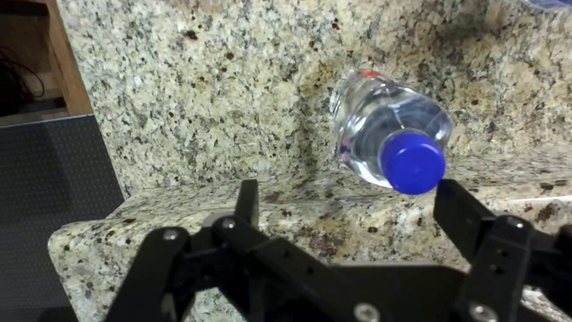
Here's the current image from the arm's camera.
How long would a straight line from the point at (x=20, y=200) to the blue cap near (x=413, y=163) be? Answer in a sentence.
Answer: Taking depth into account, the point at (x=20, y=200) and the blue cap near (x=413, y=163) are 180.2 centimetres apart.
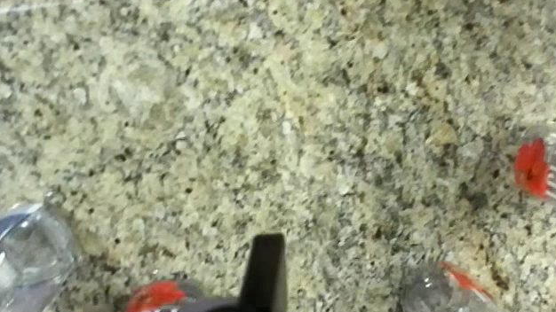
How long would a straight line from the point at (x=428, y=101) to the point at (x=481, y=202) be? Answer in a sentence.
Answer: Taking depth into account, the point at (x=428, y=101) and the point at (x=481, y=202) are 10.8 centimetres apart.
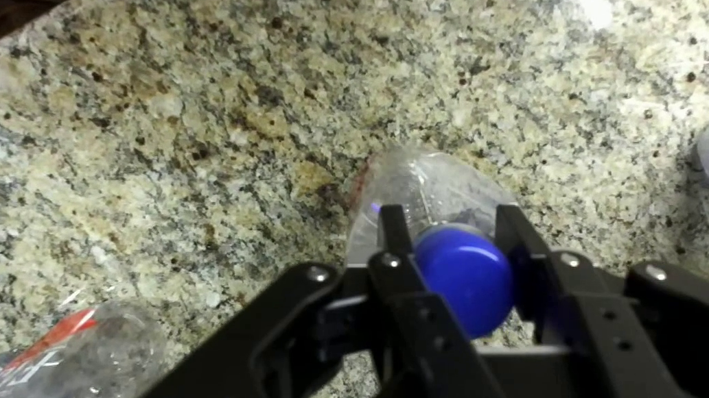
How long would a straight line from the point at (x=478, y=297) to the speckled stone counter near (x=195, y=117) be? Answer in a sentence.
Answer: Taking depth into account, the point at (x=478, y=297) and the speckled stone counter near (x=195, y=117) are 22.5 centimetres apart.
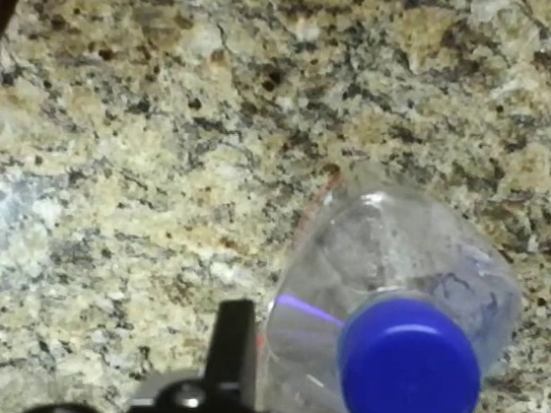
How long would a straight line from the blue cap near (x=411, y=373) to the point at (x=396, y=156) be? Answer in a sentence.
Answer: Taking depth into account, the blue cap near (x=411, y=373) and the point at (x=396, y=156) are 18.5 centimetres apart.
